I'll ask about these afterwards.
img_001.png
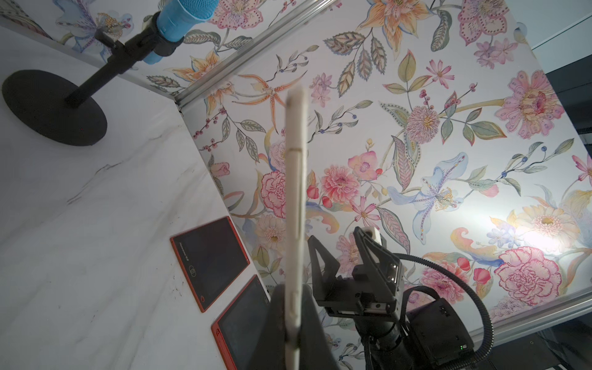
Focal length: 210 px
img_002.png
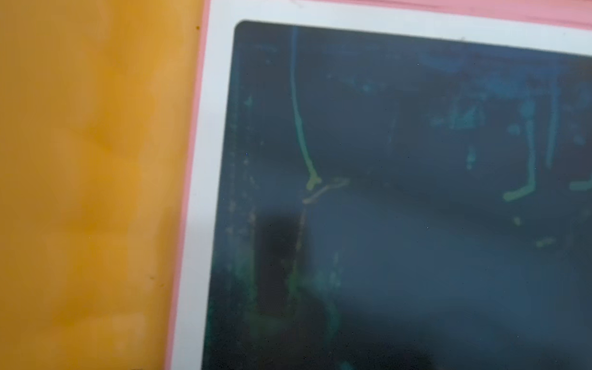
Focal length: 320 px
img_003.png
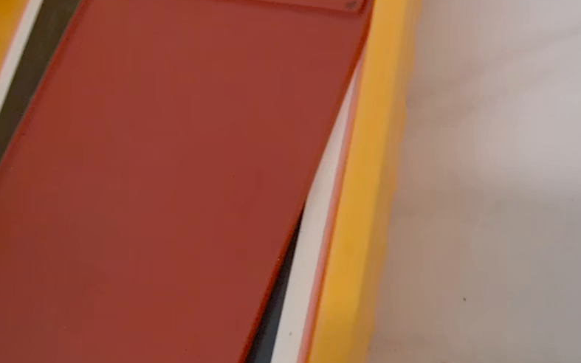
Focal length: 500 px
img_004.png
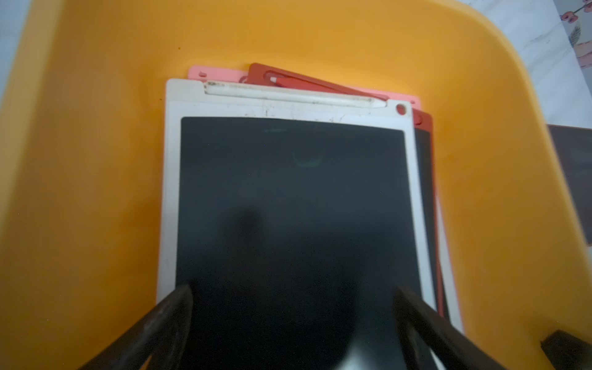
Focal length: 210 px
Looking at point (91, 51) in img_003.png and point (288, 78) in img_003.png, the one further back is point (91, 51) in img_003.png.
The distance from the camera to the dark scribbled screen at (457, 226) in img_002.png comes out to 10.1 cm.
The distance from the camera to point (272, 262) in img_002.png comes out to 9.8 cm.
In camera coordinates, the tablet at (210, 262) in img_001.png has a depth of 45.9 cm.
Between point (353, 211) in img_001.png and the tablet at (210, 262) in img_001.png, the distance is 42.3 cm.
